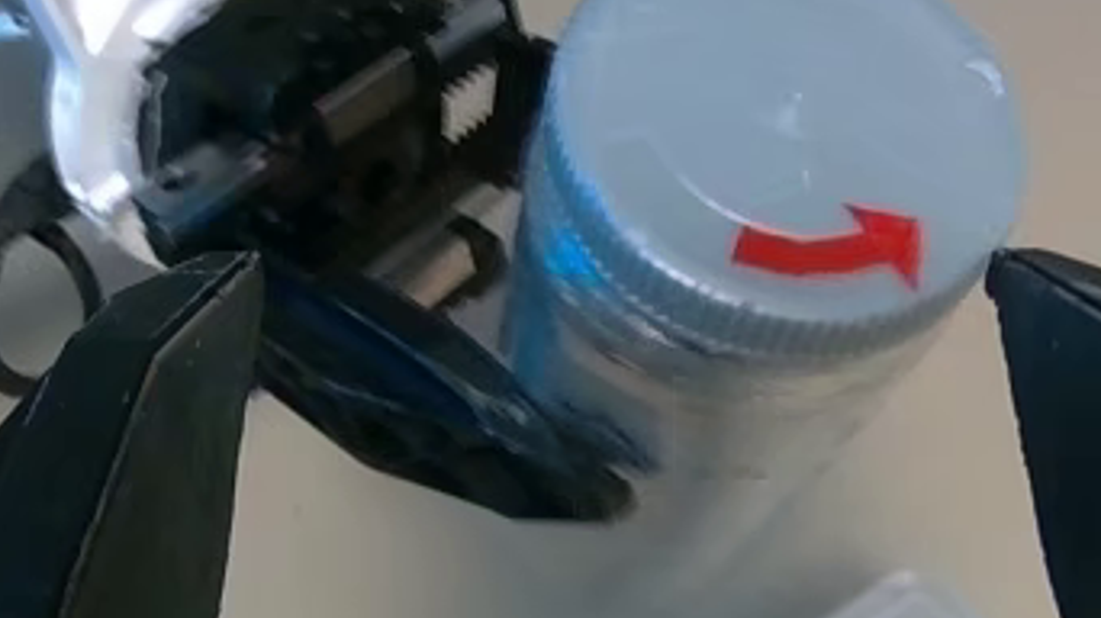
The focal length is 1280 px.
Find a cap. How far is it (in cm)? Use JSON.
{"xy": [787, 156], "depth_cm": 14.6}
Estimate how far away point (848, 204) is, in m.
0.143
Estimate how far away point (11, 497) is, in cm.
8.8
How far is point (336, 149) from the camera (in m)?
0.213
